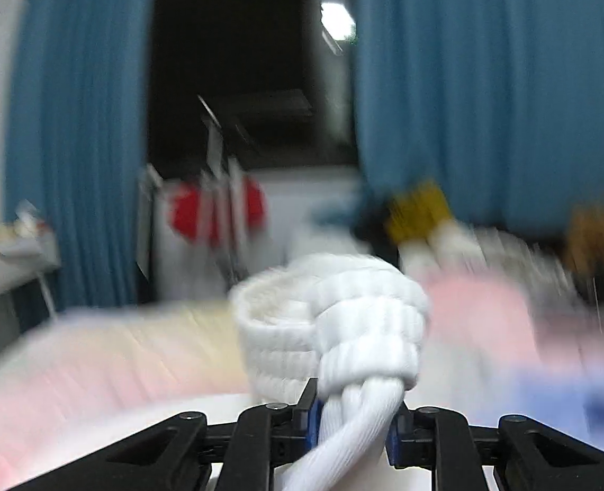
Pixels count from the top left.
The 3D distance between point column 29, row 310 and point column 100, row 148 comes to 0.97 meters.
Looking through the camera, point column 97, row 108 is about 1.64 meters away.
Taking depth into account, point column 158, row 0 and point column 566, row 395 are 2.28 meters apart.
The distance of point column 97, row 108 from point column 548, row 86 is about 2.11 meters.
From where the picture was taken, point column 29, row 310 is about 1.81 meters away.
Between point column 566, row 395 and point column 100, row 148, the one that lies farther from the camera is point column 100, row 148.
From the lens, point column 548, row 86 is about 1.50 meters away.
